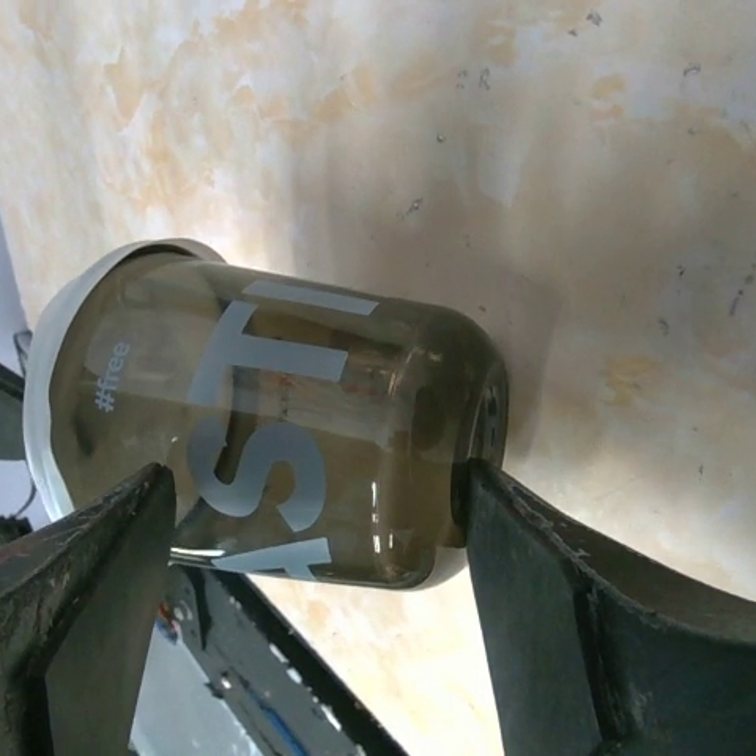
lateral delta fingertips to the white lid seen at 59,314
6 cm left
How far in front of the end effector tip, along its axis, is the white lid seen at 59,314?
3 cm
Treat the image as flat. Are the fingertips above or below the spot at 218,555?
above
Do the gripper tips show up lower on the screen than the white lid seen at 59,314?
yes
